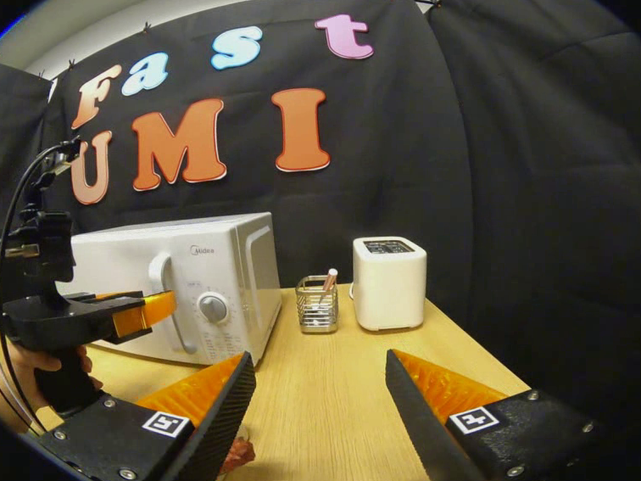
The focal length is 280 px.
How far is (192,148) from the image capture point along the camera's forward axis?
67.3cm

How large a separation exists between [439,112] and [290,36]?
0.551 m

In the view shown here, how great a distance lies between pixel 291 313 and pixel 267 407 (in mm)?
298

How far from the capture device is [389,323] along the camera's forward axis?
1.419ft

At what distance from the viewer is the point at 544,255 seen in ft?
1.631

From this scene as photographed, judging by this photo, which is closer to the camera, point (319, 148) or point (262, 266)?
point (262, 266)

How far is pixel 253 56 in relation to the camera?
0.631 meters

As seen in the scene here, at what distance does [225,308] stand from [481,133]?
827 mm

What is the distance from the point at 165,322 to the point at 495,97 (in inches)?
38.26

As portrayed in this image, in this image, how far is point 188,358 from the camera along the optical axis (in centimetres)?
33.5

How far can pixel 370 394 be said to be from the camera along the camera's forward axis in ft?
0.926

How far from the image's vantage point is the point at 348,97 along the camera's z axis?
66.8cm

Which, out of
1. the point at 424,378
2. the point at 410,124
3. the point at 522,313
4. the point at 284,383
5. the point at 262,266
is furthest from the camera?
the point at 410,124

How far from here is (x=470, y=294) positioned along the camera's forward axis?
75.0 centimetres

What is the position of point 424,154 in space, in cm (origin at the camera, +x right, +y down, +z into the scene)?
(29.9, -27.7, 69.8)

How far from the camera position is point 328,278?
41.8 cm

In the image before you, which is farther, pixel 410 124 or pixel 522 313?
pixel 410 124

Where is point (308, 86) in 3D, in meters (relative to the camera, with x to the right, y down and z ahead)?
(-0.034, -0.500, 0.658)

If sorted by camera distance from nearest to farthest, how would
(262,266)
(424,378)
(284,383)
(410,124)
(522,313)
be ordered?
(424,378) < (284,383) < (262,266) < (522,313) < (410,124)

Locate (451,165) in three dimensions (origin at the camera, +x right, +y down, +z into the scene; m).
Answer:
(0.387, -0.248, 0.701)

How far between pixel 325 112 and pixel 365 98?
131 millimetres

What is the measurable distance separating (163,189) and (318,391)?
2.378ft
